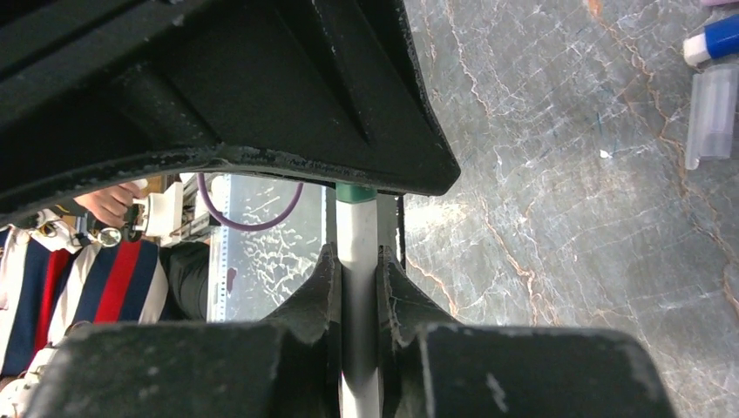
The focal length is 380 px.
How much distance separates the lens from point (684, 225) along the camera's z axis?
0.566 feet

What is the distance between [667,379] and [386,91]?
0.19 meters

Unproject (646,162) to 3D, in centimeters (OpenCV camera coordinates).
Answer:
(13.9, -2.4, 18.7)

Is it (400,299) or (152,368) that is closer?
(152,368)

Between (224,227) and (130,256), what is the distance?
0.40 m

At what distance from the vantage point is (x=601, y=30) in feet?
0.68

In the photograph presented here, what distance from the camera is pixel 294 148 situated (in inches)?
3.23

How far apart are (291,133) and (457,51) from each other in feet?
0.82

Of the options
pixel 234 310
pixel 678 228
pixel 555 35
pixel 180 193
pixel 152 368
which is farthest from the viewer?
pixel 180 193

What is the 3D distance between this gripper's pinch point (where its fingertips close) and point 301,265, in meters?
0.32

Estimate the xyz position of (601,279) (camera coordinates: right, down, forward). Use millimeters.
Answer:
(124, 36, 198)

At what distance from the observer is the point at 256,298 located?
0.56 meters

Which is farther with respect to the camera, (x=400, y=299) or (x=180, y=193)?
(x=180, y=193)

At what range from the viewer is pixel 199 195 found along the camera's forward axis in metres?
0.82

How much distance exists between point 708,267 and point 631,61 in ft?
0.36

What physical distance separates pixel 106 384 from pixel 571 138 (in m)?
0.24

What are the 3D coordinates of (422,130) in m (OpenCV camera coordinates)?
(0.016, -0.024, 0.111)

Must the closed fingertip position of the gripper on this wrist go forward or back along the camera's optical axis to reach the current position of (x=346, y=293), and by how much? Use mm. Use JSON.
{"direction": "back", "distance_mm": 55}

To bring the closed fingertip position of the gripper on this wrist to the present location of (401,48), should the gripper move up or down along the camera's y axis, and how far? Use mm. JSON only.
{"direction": "up", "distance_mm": 60}

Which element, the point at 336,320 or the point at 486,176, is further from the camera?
the point at 486,176

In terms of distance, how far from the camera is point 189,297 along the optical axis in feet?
2.88

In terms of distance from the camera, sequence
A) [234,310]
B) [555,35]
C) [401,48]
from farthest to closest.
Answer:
1. [234,310]
2. [555,35]
3. [401,48]

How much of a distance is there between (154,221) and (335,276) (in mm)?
938

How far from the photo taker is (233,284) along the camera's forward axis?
651mm

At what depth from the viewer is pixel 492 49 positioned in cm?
26.6

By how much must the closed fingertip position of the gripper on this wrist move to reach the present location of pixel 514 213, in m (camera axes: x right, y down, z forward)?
(0.096, -0.014, 0.092)

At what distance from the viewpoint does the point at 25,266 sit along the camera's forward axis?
34.01 inches
